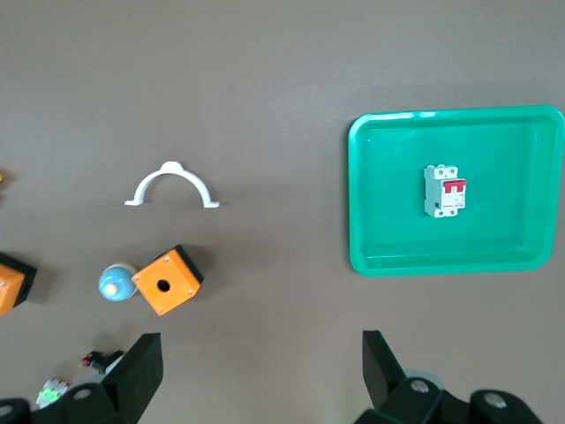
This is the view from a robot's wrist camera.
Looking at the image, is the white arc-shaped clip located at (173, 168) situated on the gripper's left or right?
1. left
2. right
1.
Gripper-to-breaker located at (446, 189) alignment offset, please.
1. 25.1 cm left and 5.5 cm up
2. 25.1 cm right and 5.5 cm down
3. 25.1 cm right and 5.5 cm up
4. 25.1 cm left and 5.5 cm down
3.
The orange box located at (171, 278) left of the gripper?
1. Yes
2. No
1.
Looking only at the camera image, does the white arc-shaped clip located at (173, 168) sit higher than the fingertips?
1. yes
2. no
1.
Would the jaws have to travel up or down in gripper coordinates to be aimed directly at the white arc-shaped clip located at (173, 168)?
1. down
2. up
2.
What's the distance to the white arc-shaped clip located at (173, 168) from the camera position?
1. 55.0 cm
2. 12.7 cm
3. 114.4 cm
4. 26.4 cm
1.
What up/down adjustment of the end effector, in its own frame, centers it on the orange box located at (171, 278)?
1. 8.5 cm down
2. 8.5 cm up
1.
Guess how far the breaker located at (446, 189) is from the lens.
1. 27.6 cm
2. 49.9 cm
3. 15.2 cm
2.
